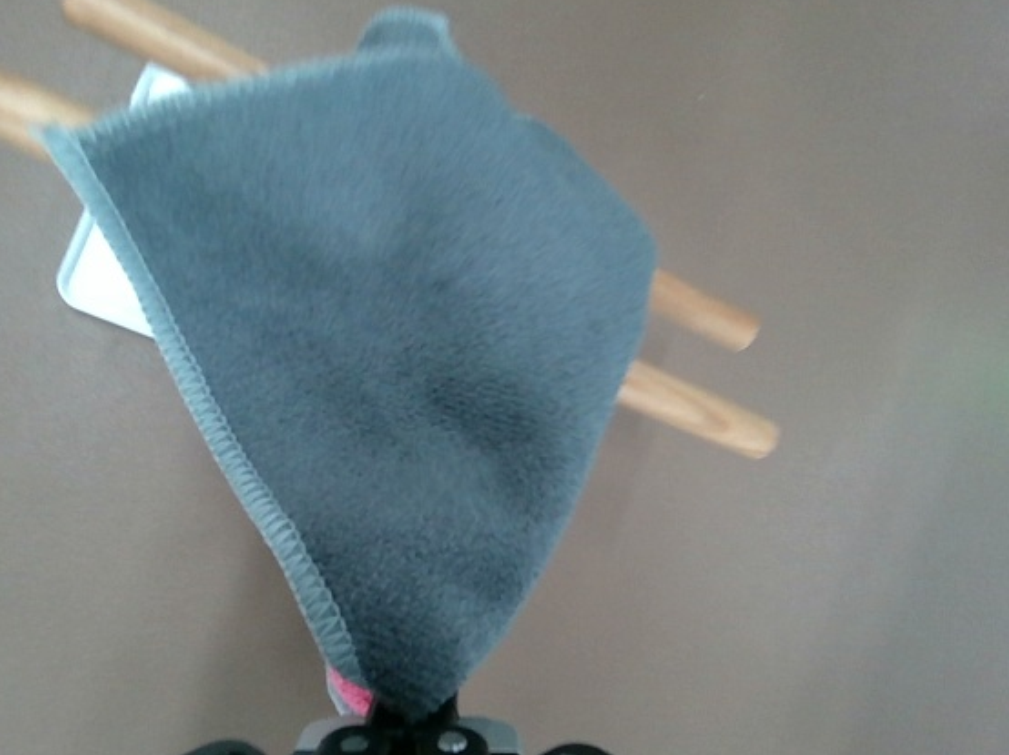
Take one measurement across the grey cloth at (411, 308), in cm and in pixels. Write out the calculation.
Real span ≈ 12.7 cm
Opposite edges: (281, 70), (547, 557)
Span in pixels = √((547 − 281)² + (557 − 70)²) = 555 px
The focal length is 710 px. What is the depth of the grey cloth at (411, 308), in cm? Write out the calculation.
Depth = focal length × real span ÷ span in pixels = 710 × 12.7 ÷ 555 = 16.2 cm
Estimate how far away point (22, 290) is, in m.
0.272
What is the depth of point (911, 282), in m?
0.412
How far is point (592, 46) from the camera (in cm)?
34.1
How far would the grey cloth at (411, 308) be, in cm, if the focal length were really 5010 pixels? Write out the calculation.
Depth = focal length × real span ÷ span in pixels = 5010 × 12.7 ÷ 555 = 114.6 cm
